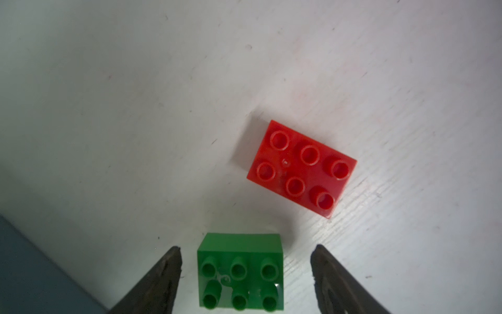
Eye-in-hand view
how should u move the fingers to reach the green brick at pixel column 240, row 272 (side, height, depth)
Answer:
0.004 m left, then 0.006 m down, then 0.005 m back
